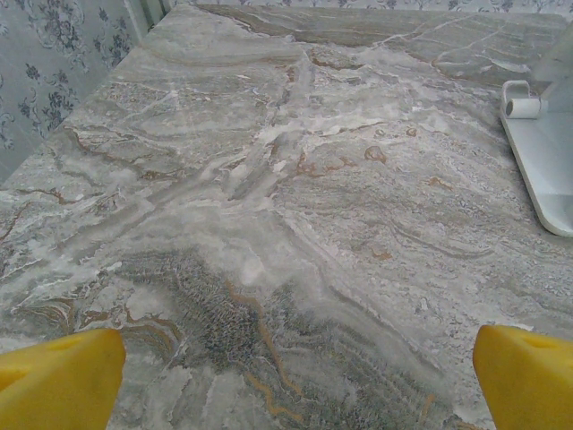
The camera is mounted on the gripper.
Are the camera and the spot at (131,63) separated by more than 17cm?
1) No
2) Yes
2
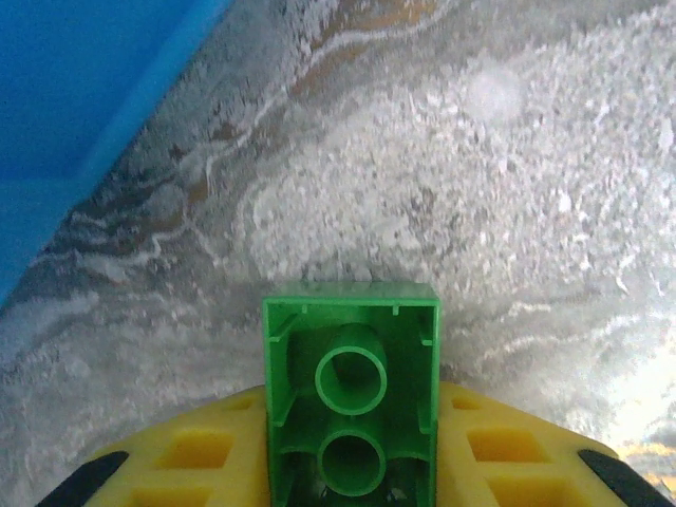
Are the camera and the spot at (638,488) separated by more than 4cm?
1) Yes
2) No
1
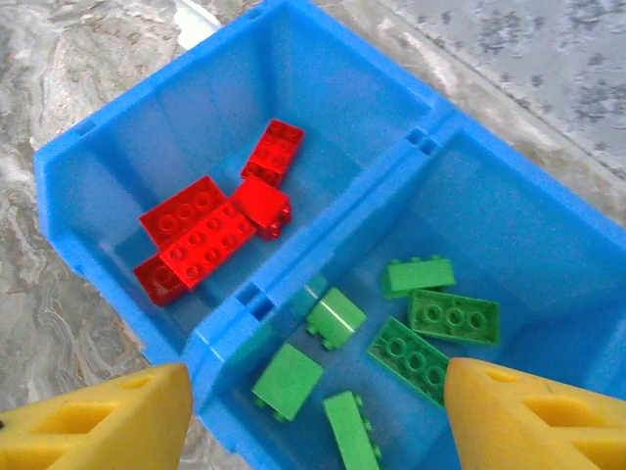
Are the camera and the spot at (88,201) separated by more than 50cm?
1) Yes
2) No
2
